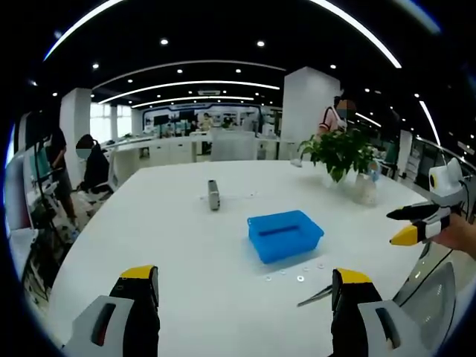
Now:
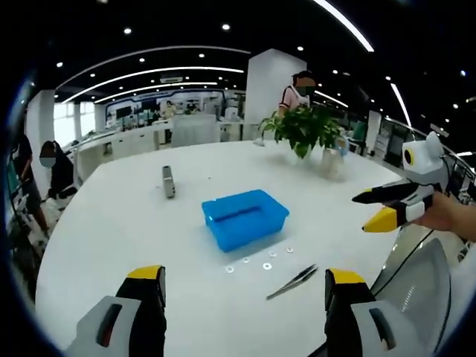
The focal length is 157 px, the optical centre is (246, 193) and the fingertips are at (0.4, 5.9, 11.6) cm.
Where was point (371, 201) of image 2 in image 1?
[401, 218]
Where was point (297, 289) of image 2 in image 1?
[324, 300]
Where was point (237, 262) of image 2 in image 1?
[274, 273]
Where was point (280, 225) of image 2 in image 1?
[315, 244]
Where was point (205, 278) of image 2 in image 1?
[244, 285]
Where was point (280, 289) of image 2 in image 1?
[309, 298]
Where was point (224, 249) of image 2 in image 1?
[263, 261]
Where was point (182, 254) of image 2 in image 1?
[225, 262]
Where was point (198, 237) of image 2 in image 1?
[240, 249]
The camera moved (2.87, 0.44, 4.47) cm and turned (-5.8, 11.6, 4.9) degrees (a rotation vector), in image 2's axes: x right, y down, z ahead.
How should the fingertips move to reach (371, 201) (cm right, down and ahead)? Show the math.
Same point in image 1: (401, 218)
Lens distortion: too large to triangulate
Depth ~ 22.2 cm
Right of the camera ~ 23.0 cm
Down from the camera ~ 1.3 cm
From the fingertips = (right, down, depth) - fingertips = (23.0, 1.3, 22.2) - (0.4, 5.9, 11.6) = (22.6, -4.6, 10.6) cm
Would closing now pinch that exact spot? no
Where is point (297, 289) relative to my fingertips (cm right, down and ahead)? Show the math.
Same point in image 1: (324, 300)
Lens distortion: too large to triangulate
Depth ~ 23.1 cm
Right of the camera ~ 9.1 cm
Down from the camera ~ 17.0 cm
From the fingertips = (right, down, depth) - fingertips = (9.1, 17.0, 23.1) - (0.4, 5.9, 11.6) = (8.7, 11.1, 11.5) cm
Would closing now pinch that exact spot? no
